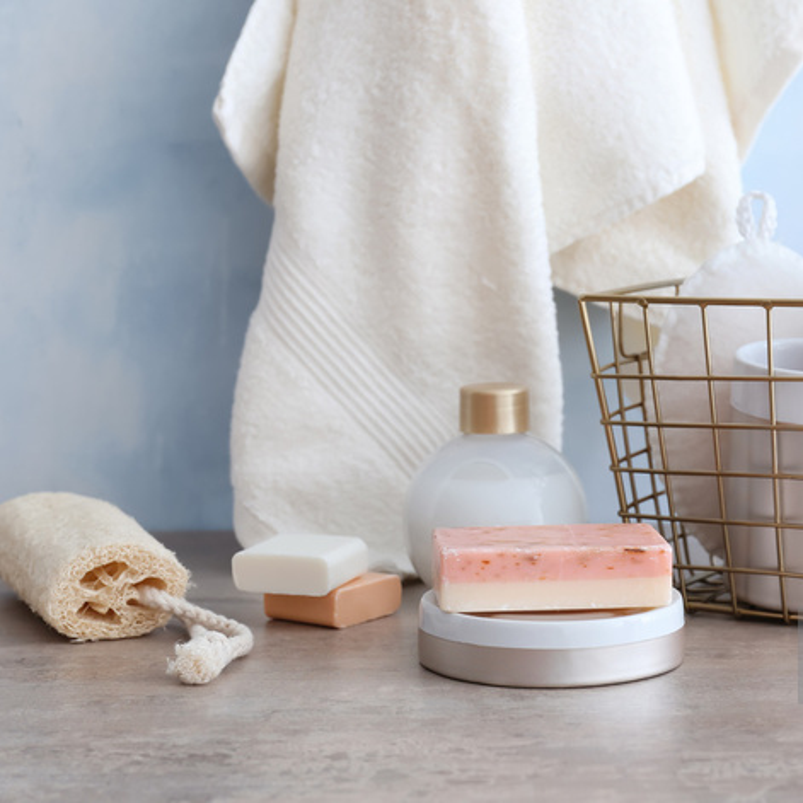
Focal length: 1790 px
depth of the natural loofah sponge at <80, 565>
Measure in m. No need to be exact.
0.73 m.
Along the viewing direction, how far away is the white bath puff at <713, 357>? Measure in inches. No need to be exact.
30 in.
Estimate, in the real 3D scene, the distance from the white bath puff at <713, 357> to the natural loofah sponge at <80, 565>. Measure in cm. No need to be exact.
28 cm.
